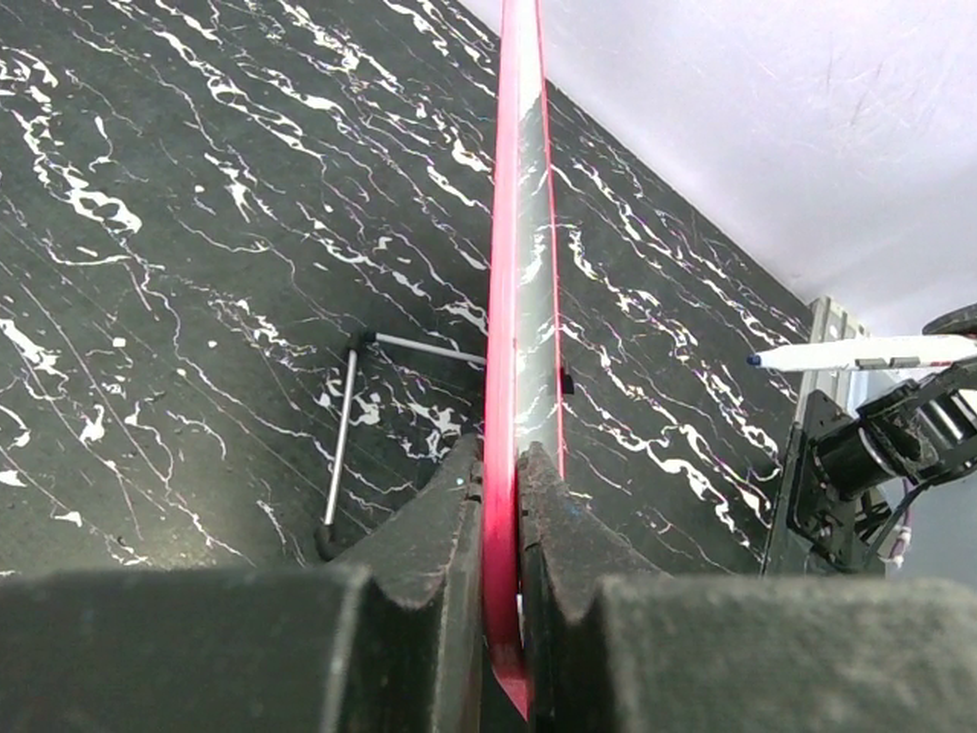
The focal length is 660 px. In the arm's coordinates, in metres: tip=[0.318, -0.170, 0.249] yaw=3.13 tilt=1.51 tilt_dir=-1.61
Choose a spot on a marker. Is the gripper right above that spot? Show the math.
Marker: at (907, 351)
Where the gripper would land: (501, 451)
Error right in the image ≈ 0.127 m
Error up in the image ≈ 0.054 m
Image right, in the arm's axes = (cos(yaw), sin(yaw)) = (cos(3.13), sin(3.13)) = (-1.000, 0.012)
Image up, in the arm's axes = (-sin(yaw), cos(yaw)) = (-0.012, -1.000)
Move = error right × image right + error up × image up = 0.127 × (-1.000, 0.012) + 0.054 × (-0.012, -1.000) = (-0.128, -0.052) m
Goal = tip + move = (0.318, -0.170) + (-0.128, -0.052) = (0.190, -0.222) m
Distance to move = √((-0.128)² + (-0.052)²) = 0.138 m
Lined up (within 0.02 m)? 0.138 ≥ 0.02, so no
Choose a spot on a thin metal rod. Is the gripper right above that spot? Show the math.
Thin metal rod: at (336, 466)
Where the gripper would land: (501, 451)
Error right in the image ≈ 0.020 m (measured parallel to the ground, though from here the point appears left of the landing spot)
Error up in the image ≈ 0.111 m (measured parallel to the ground, though from here the point appears below the landing spot)
Image right, in the arm's axes = (cos(yaw), sin(yaw)) = (cos(3.13), sin(3.13)) = (-1.000, 0.012)
Image up, in the arm's axes = (-sin(yaw), cos(yaw)) = (-0.012, -1.000)
Move = error right × image right + error up × image up = 0.020 × (-1.000, 0.012) + 0.111 × (-0.012, -1.000) = (-0.021, -0.111) m
Goal = tip + move = (0.318, -0.170) + (-0.021, -0.111) = (0.297, -0.281) m
Distance to move = √((-0.021)² + (-0.111)²) = 0.113 m
Lined up (within 0.02 m)? 0.113 ≥ 0.02, so no
